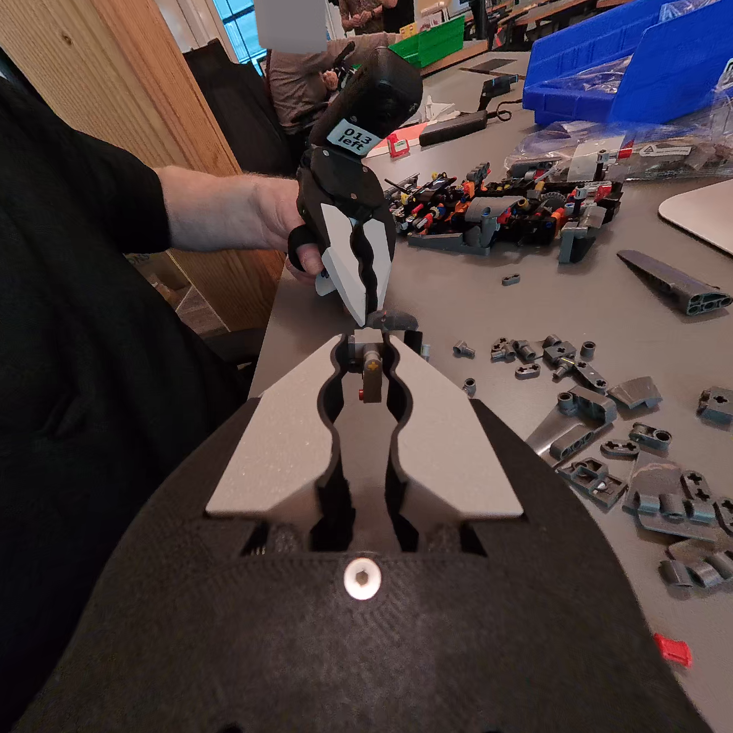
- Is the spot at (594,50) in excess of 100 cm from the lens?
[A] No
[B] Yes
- A
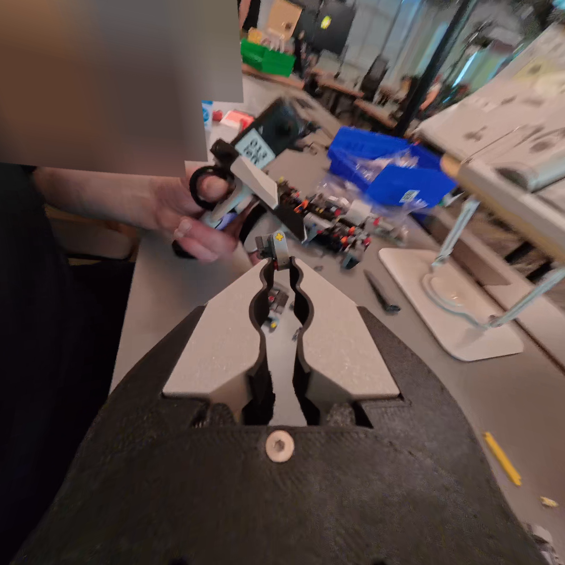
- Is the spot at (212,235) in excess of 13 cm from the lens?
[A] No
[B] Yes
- B
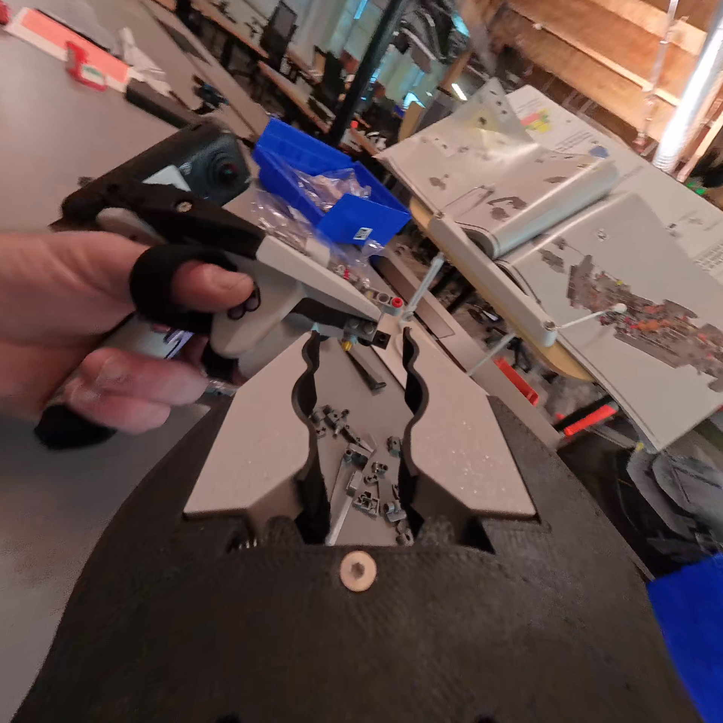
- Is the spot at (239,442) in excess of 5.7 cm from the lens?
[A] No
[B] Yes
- B
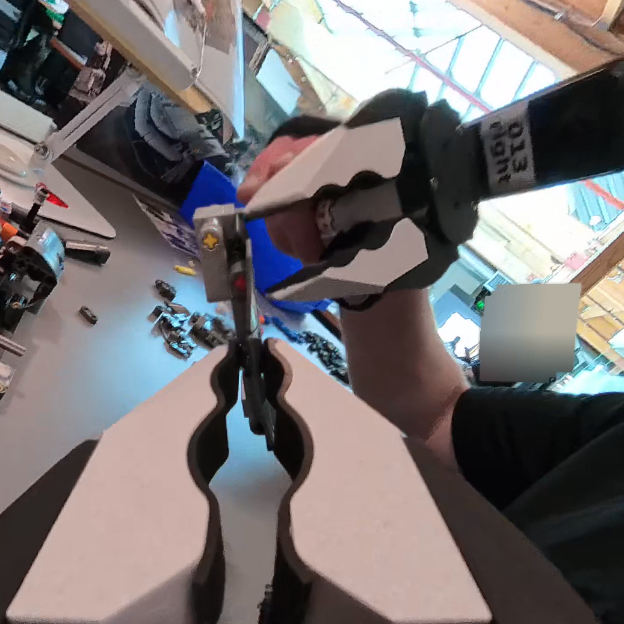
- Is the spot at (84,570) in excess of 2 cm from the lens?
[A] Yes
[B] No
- A
